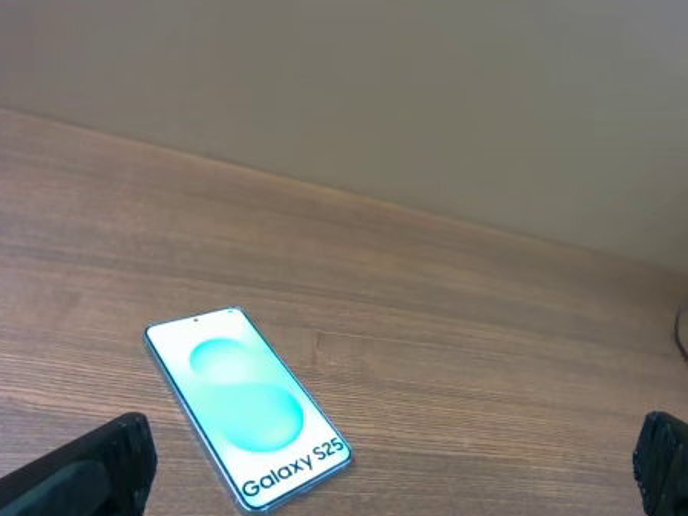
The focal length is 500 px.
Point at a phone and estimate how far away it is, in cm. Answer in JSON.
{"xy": [278, 446], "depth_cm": 27.8}
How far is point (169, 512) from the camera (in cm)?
23.7
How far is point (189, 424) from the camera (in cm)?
28.0
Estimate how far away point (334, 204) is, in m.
0.585
